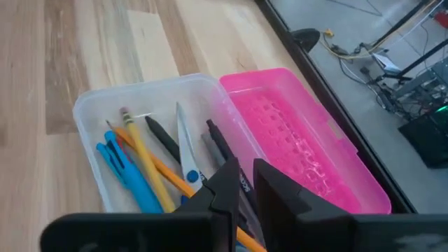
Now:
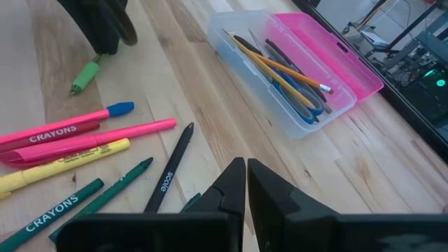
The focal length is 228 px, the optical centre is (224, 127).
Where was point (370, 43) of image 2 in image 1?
[381, 67]
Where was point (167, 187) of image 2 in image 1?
out of view
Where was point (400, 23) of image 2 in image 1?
[416, 48]
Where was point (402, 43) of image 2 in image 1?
[416, 70]
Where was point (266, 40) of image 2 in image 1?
[208, 120]
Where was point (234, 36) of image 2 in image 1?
[147, 119]
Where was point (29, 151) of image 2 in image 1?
out of view
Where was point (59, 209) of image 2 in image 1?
out of view
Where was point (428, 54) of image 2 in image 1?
[442, 87]
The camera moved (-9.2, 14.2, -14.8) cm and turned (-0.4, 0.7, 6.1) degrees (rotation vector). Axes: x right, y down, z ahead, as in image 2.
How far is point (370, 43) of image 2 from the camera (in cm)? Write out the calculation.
Same point in image 1: (381, 67)
Lens distortion: small
Corrected for the turn = (381, 67) rotated by (0.4, -0.7, -6.1) degrees = (370, 50)
Parallax in y = 50 - 43 = 7 px, too small to triangulate
Depth by eye ≈ 290.1 cm
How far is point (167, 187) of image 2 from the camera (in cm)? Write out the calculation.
Same point in image 1: out of view, so can't triangulate
Depth by eye ≈ 19.1 cm
